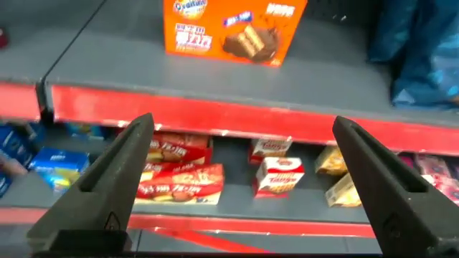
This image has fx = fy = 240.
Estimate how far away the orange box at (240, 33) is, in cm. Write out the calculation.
Physical size ~ 17.8 cm
Edge pixels: (165, 33), (293, 33)
Size in the image = 293 - 165 = 128 px
Depth = focal length * physical size / size in the image = 240 * 17.8 / 128 = 33.4 cm
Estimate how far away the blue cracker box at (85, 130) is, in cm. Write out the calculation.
Physical size ~ 10.5 cm
Edge pixels: (67, 129), (105, 133)
Size in the image = sqrt((105 - 67)**2 + (133 - 129)**2) = 38 px
Depth = focal length * physical size / size in the image = 240 * 10.5 / 38 = 66.3 cm
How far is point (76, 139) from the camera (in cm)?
68.6
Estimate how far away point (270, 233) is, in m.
0.68
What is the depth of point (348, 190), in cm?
62.0
